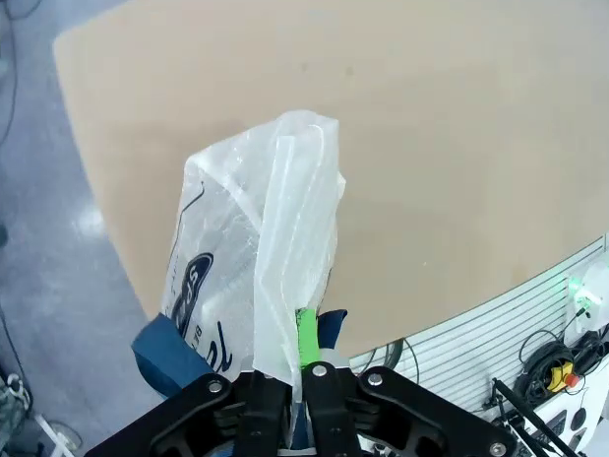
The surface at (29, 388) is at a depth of 1519 mm.
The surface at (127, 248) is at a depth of 454 mm.
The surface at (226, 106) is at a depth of 428 mm.
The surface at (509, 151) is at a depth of 492 mm.
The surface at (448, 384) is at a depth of 781 mm.
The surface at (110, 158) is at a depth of 421 mm.
